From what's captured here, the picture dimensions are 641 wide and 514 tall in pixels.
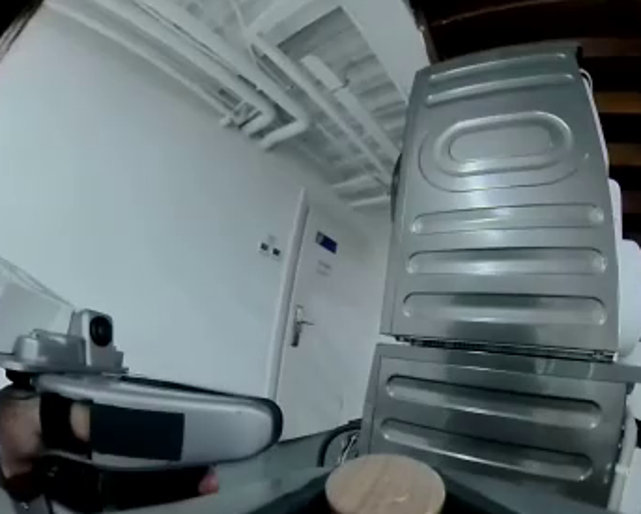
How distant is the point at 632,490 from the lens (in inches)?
12.83

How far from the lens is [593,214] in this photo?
375 millimetres

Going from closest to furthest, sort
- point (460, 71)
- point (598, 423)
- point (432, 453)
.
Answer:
point (598, 423), point (432, 453), point (460, 71)

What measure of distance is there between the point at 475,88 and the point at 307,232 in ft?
6.256

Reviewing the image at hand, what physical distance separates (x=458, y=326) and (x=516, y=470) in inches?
11.34

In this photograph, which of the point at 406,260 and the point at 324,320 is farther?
the point at 324,320

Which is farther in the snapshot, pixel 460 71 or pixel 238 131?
pixel 238 131

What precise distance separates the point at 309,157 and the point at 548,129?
2235mm

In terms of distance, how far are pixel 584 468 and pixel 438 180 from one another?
65.2cm

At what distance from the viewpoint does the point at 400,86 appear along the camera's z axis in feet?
5.087

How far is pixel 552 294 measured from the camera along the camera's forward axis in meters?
0.380

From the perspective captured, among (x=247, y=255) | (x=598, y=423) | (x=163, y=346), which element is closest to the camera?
(x=598, y=423)

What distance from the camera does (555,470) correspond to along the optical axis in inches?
10.38

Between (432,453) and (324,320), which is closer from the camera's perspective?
(432,453)

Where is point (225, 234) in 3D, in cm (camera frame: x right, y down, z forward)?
(-62.9, -15.8, 194.4)

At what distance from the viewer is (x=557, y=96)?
494 millimetres

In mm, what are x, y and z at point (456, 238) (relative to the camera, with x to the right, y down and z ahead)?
(273, -48, 540)

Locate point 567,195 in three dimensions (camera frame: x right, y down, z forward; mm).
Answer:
(452, -147, 418)

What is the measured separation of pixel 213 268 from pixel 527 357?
71.25 inches

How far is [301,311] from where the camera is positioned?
2322mm

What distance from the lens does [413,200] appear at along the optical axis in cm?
64.4

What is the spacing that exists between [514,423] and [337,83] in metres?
1.866

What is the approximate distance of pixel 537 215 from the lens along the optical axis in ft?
1.460
